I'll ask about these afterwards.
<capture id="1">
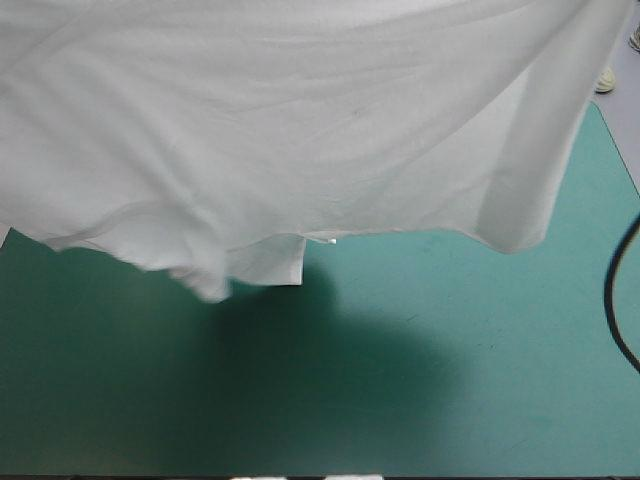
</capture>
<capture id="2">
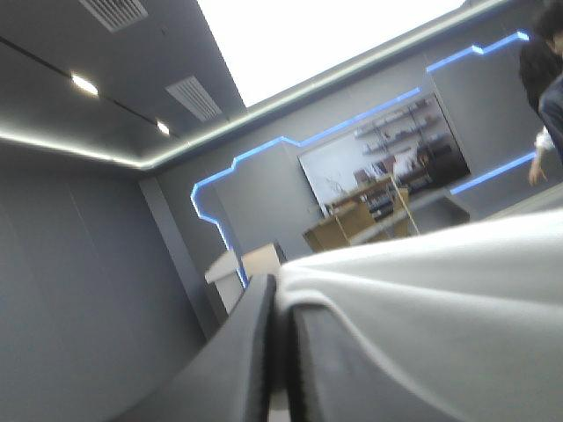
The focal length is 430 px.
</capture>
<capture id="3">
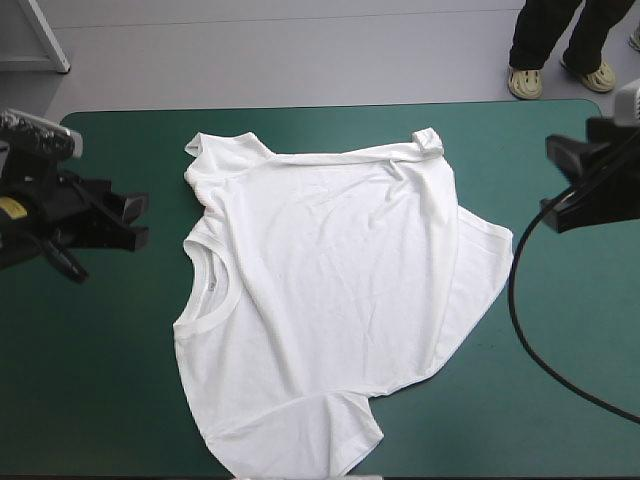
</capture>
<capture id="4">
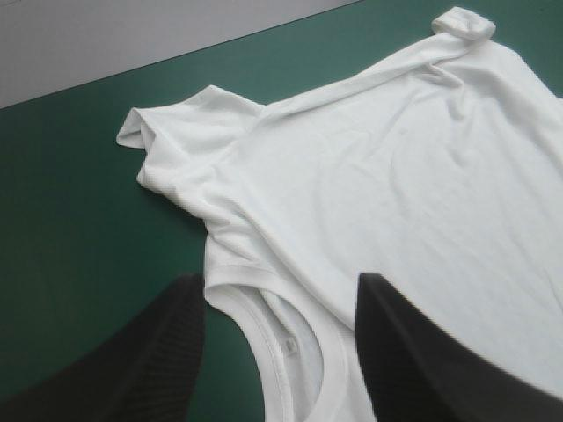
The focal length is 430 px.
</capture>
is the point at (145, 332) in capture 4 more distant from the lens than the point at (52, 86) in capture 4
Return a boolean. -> false
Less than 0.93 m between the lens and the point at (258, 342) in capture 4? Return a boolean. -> true
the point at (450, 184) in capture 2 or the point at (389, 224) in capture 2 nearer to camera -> point at (389, 224) in capture 2
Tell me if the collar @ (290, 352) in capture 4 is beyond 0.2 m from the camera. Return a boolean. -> true
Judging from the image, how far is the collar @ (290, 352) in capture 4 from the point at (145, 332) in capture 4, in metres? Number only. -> 0.4
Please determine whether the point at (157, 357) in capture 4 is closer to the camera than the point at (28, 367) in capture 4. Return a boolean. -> true
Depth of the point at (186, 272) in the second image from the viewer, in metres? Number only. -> 5.3
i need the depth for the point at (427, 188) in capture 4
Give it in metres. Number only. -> 0.5
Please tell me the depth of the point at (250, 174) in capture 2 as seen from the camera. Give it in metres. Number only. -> 5.2
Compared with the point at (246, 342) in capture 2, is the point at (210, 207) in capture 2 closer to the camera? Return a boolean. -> false
